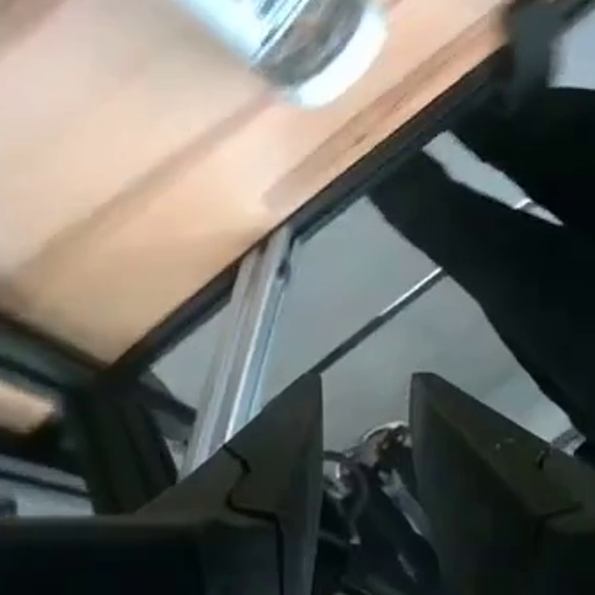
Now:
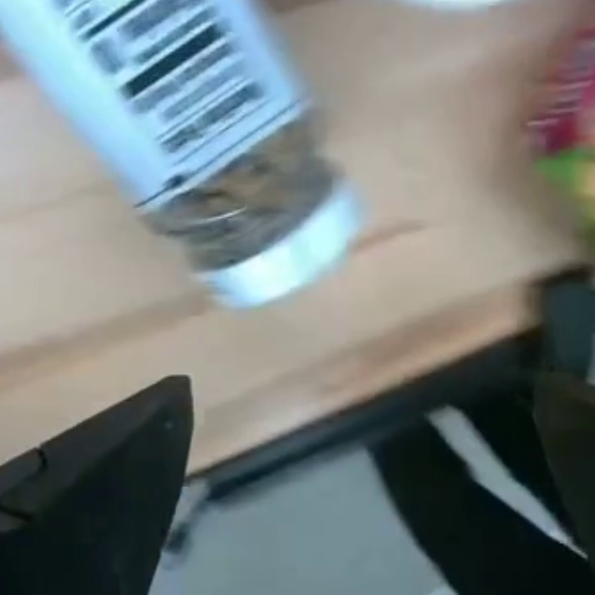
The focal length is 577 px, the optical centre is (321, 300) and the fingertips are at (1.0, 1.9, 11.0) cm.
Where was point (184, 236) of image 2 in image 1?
[274, 71]
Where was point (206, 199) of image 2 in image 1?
[288, 43]
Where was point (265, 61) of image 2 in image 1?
out of view
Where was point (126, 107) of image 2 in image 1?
out of view
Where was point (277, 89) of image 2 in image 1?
out of view
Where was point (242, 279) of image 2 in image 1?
[309, 92]
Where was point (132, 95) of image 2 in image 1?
out of view
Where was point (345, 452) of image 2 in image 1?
[365, 188]
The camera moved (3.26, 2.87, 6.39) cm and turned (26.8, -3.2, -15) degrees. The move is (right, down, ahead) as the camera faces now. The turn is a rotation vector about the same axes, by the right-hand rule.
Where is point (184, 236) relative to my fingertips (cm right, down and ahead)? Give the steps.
Match in image 1: (274, 71)
Lens distortion: small
Corrected for the turn = (274, 71) rotated by (-26.8, 3.2, 15) degrees = (331, 349)
Shift in x = 331 - 184 = 147 px
Pixels from centre = 331 - 321 = 10 px
Depth = (focal length * move right - pixels from centre * move ahead) / shift = (577 * 3.26 - 10 * 6.39) / 147 = (1881.02 - 63.9) / 147 = 1817.12 / 147 = 12.4 cm
Right of the camera = (x - centre x) * depth / focal length = (184 - 321) * 12.4 / 577 = -2.9 cm
Down from the camera = (y - centre y) * depth / focal length = (236 - 300) * 12.4 / 577 = -1.4 cm
Offset = (right, down, depth) - fingertips = (-2.9, -1.4, 12.4) - (1.0, 1.9, 11.0) = (-3.9, -3.3, 1.4) cm
Between the fingers? no
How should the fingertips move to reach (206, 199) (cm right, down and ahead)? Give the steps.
Match in image 1: (288, 43)
Lens distortion: small
Corrected for the turn = (288, 43) rotated by (-26.8, 3.2, 15) degrees = (350, 330)
Shift in x = 350 - 206 = 144 px
Pixels from centre = 350 - 321 = 29 px
Depth = (focal length * move right - pixels from centre * move ahead) / shift = (577 * 3.26 - 29 * 6.39) / 144 = (1881.02 - 185.31) / 144 = 1695.71 / 144 = 11.8 cm
Right of the camera = (x - centre x) * depth / focal length = (206 - 321) * 11.8 / 577 = -2.4 cm
Down from the camera = (y - centre y) * depth / focal length = (199 - 300) * 11.8 / 577 = -2.1 cm
Offset = (right, down, depth) - fingertips = (-2.4, -2.1, 11.8) - (1.0, 1.9, 11.0) = (-3.4, -4.0, 0.8) cm
Between the fingers? no
